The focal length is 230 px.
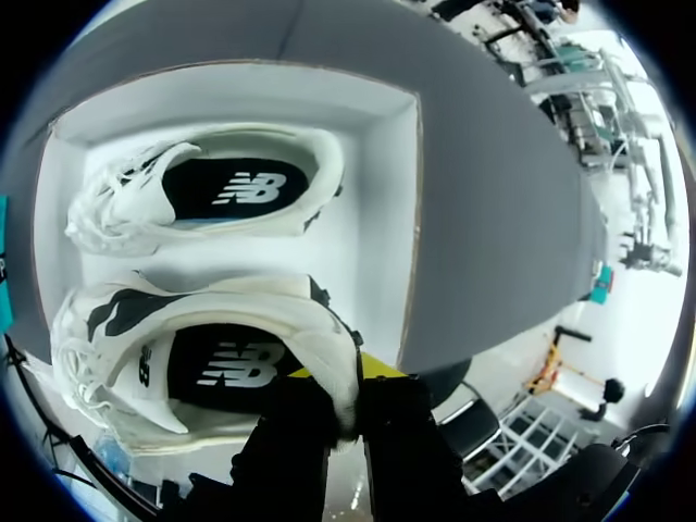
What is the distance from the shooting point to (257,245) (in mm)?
221

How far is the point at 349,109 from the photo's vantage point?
176 mm

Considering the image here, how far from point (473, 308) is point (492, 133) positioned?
1.087ft

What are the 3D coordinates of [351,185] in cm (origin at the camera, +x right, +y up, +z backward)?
(0.3, 9.0, -24.3)

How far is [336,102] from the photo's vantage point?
0.164m

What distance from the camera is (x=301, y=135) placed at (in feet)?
0.427

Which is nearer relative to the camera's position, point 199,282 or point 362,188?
point 199,282

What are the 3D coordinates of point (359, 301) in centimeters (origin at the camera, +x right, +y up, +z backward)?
(1.2, -4.1, -26.5)

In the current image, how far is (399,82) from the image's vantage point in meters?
0.239

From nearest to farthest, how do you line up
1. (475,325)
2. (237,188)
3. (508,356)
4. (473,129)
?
(237,188) → (473,129) → (475,325) → (508,356)

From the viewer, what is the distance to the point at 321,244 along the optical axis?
0.803 feet

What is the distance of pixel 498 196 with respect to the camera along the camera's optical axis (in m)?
0.341

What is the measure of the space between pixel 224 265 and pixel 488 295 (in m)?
0.425

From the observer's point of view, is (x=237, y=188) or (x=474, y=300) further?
(x=474, y=300)

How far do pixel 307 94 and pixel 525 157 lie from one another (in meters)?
0.508

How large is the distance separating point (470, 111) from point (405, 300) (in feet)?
1.174

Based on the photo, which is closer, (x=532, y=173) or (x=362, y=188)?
(x=362, y=188)

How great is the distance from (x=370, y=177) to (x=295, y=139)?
117 mm

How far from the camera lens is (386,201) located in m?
0.207

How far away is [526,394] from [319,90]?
4907 mm

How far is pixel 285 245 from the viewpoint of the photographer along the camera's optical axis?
231 mm

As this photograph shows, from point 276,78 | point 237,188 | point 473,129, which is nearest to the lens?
point 276,78

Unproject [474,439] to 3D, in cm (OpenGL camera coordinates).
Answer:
(43.1, -59.4, -53.1)
